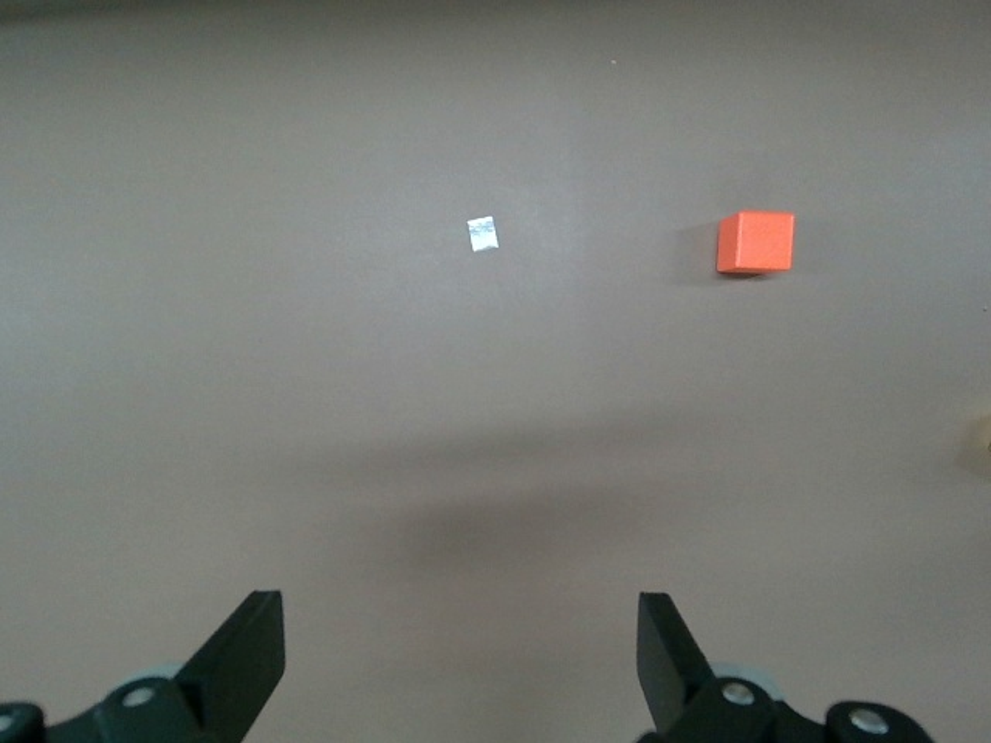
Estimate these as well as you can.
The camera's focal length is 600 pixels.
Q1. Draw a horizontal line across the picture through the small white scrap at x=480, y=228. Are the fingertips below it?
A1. Yes.

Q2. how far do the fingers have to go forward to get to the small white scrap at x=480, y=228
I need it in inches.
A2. 16.3 inches.

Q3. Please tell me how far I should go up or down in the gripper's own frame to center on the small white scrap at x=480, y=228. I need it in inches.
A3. Up: 6.6 inches.

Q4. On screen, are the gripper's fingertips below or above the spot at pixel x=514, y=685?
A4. Above.

